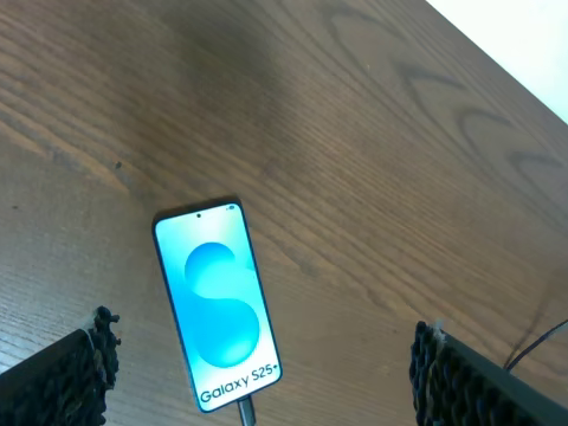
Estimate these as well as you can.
Does the end effector have to travel left to line up with the phone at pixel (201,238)? Return a boolean.
True
Robot, how far forward along the gripper's pointing direction is the phone from your fingertips? Answer in a sentence.
Along where the gripper points, the separation between its tips and the phone is 193 mm.
